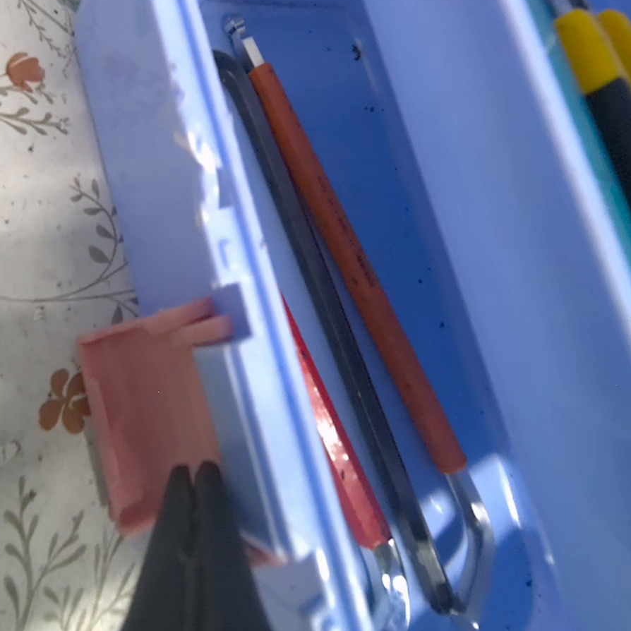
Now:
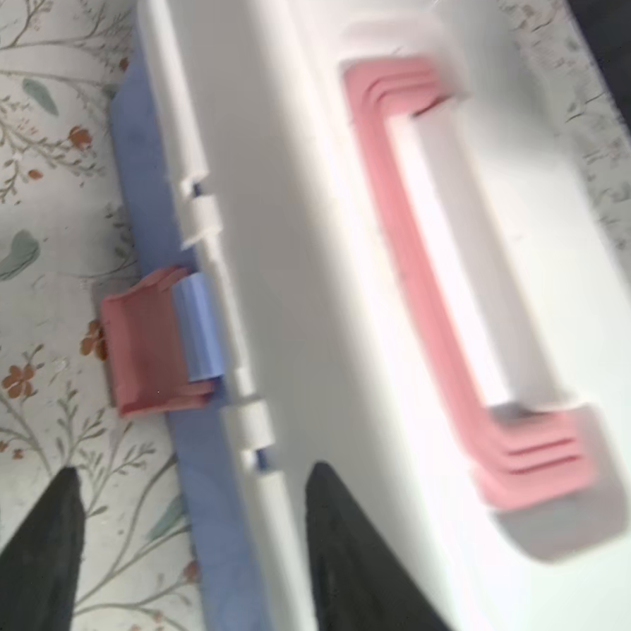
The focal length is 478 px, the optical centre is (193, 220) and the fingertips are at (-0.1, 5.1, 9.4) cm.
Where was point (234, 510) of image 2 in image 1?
out of view
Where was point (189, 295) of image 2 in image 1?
[234, 380]
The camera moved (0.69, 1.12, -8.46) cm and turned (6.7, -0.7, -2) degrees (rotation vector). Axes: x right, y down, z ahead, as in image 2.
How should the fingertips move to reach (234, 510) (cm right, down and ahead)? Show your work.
Same point in image 1: out of view, so can't triangulate
Depth ≈ 16.8 cm
Right of the camera ≈ 1.5 cm
Down from the camera ≈ 9.5 cm
Offset = (right, down, depth) - fingertips = (1.5, 9.5, 16.8) - (-0.1, 5.1, 9.4) = (1.6, 4.4, 7.4) cm
Between the fingers? no
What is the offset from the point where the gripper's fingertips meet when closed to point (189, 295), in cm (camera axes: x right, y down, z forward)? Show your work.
Same point in image 1: (234, 380)
Lens distortion: small
Corrected for the turn = (234, 380) rotated by (-6.7, 0.7, 2) degrees = (235, 447)
Parallax in y = 447 - 295 = 152 px
Pixels from centre = 447 - 220 = 227 px
Depth = (focal length · move down - pixels from centre · move ahead) / parallax = (478 · 1.12 - 227 · (-8.46)) / 152 = (535.36 - (-1920.42)) / 152 = 2455.78 / 152 = 16.2 cm
Right of the camera = (x - centre x) · depth / focal length = (189 - 193) · 16.2 / 478 = -0.1 cm
Down from the camera = (y - centre y) · depth / focal length = (295 - 220) · 16.2 / 478 = 2.5 cm
Offset = (right, down, depth) - fingertips = (-0.1, 2.5, 16.2) - (-0.1, 5.1, 9.4) = (0.0, -2.6, 6.8) cm
Between the fingers? no
